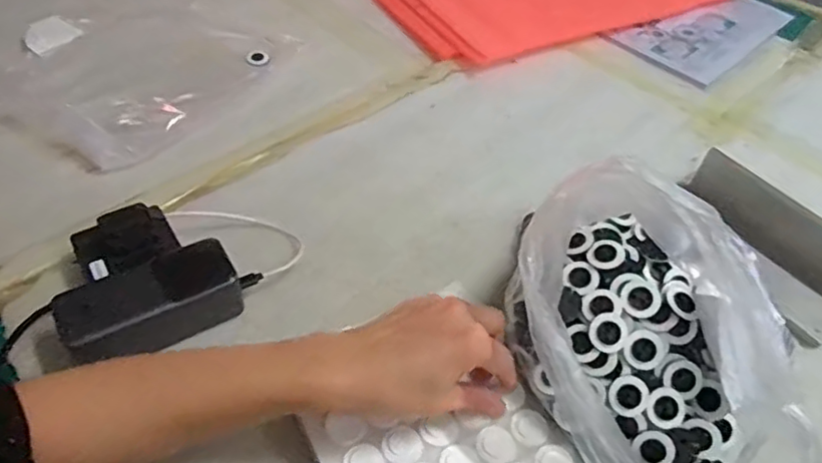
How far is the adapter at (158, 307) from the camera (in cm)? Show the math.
Edge pixels: (60, 341), (236, 273)
Real size ≈ 15.0 cm
Size in pixels = sqrt((236 - 60)^2 + (341 - 273)^2) = 189 px
Focal length ≈ 610 px
Distance from the camera = focal length * real size / size in pixels = 610 * 15.0 / 189 = 48.4 cm
